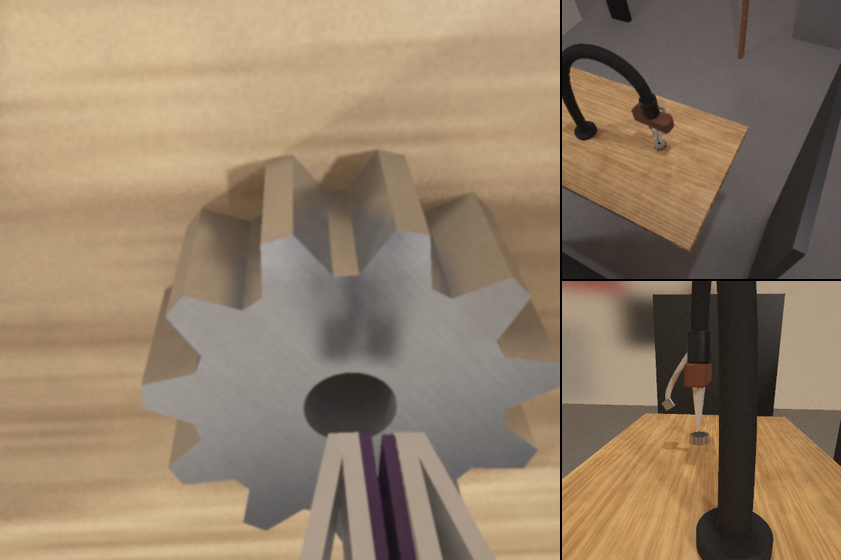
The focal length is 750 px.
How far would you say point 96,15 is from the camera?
89 millimetres

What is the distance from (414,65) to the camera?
0.301ft

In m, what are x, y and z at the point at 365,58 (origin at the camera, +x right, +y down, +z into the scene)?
(0.010, -0.027, 0.091)

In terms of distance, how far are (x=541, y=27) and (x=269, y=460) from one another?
2.54 inches

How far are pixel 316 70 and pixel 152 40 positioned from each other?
0.066 ft

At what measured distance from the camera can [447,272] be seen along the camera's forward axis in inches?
3.52

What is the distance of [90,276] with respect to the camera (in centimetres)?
11.0

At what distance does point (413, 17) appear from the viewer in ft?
0.291

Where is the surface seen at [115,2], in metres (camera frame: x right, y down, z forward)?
(-0.019, -0.033, 0.088)

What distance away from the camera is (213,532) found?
0.141 metres

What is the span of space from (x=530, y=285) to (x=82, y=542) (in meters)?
0.096

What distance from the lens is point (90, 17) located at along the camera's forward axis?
0.293ft

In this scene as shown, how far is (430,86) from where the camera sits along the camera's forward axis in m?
0.093

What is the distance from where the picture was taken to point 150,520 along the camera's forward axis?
0.139m

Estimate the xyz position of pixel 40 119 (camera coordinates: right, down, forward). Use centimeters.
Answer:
(-3.1, -2.1, 9.6)

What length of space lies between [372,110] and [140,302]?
44mm

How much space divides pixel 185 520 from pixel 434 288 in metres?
0.078
